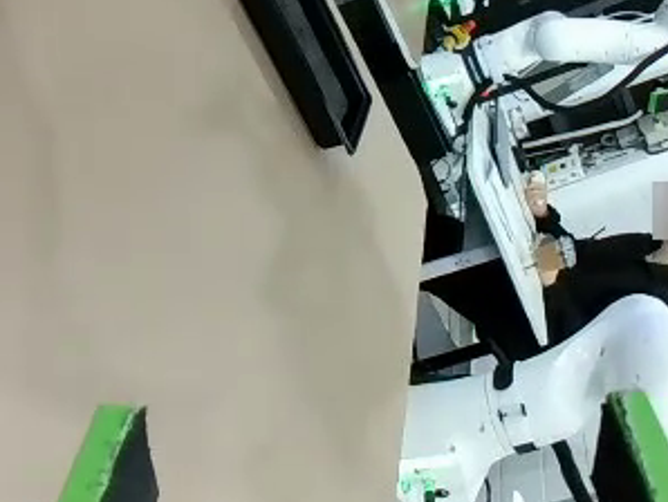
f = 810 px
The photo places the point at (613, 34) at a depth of 183.4 centimeters.
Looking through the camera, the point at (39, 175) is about 36.6 centimeters away.
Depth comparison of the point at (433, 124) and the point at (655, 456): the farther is the point at (433, 124).
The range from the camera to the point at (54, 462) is 32.1 centimeters.
